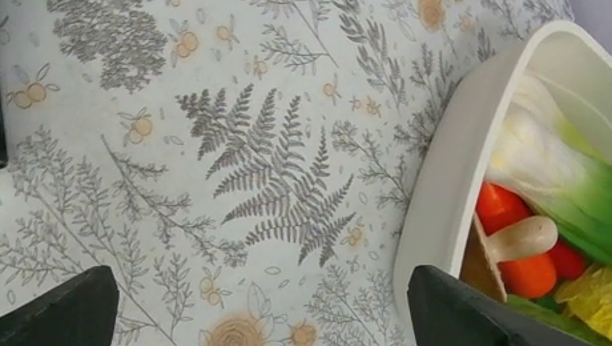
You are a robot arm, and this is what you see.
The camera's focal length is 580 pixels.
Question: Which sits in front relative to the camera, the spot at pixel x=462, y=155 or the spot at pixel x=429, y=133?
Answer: the spot at pixel x=462, y=155

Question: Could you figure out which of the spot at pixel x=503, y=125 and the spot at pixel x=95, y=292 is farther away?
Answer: the spot at pixel x=503, y=125

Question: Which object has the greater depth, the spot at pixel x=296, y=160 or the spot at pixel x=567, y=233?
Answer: the spot at pixel x=567, y=233

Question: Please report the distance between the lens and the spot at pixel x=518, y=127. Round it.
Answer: 41 centimeters

